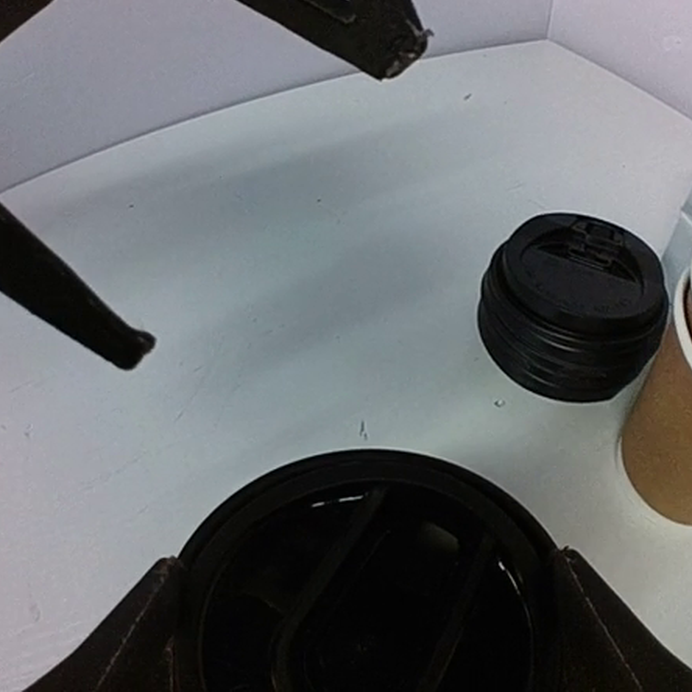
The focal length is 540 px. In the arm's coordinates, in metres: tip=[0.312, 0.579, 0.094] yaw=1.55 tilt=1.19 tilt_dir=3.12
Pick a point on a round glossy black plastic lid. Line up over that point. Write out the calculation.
Round glossy black plastic lid: pixel (577, 270)
Spot straight below the gripper: (367, 603)
Gap right in the picture ≈ 0.098 m
Gap up in the picture ≈ 0.147 m
Picture right, in the arm's axes = (cos(yaw), sin(yaw)) = (cos(1.55), sin(1.55)) = (0.021, 1.000)
Picture up, in the arm's axes = (-sin(yaw), cos(yaw)) = (-1.000, 0.021)
Move = gap right × picture right + gap up × picture up = 0.098 × (0.021, 1.000) + 0.147 × (-1.000, 0.021) = (-0.145, 0.101) m
Target = tip + move = (0.312, 0.579) + (-0.145, 0.101) = (0.167, 0.680) m
Distance to move = √((-0.145)² + 0.101²) = 0.177 m
Lined up to begin with (within 0.02 m)? 0.177 ≥ 0.02, so no
